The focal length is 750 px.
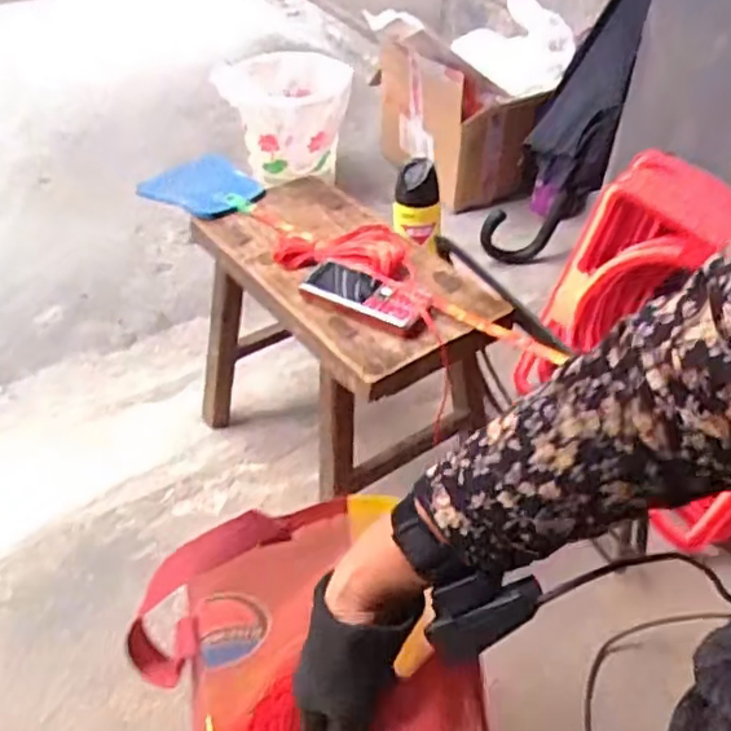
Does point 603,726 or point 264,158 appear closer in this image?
point 603,726

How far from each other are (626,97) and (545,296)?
30.9 centimetres

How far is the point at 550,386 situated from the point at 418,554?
129 millimetres

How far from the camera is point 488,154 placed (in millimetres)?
1299

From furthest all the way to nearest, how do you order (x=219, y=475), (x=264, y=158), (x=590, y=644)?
(x=264, y=158) > (x=219, y=475) > (x=590, y=644)

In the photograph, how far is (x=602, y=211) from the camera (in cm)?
87.2

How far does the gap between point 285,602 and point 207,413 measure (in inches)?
17.16

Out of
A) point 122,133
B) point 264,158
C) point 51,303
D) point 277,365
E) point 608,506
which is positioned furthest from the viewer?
point 122,133

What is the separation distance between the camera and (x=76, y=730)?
2.406 feet

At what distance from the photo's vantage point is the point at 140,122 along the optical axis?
1.674 metres

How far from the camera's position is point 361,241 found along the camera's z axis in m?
0.761

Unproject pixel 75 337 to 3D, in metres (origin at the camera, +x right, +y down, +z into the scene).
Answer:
(-0.457, -0.045, 1.170)

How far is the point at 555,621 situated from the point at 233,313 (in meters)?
0.502

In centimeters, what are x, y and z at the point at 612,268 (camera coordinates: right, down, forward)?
(29.3, -11.5, 89.1)

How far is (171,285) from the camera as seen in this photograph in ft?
4.168

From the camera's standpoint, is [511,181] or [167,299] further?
[511,181]

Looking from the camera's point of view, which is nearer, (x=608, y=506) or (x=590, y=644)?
(x=608, y=506)

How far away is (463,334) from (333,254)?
16.2 cm

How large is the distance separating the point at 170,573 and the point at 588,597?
47.6 cm

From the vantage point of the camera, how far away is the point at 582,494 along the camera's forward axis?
1.275 feet

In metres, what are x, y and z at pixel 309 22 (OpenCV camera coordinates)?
(-0.144, -0.890, 1.924)

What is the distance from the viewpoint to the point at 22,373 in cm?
110.7

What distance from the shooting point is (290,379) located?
43.01 inches
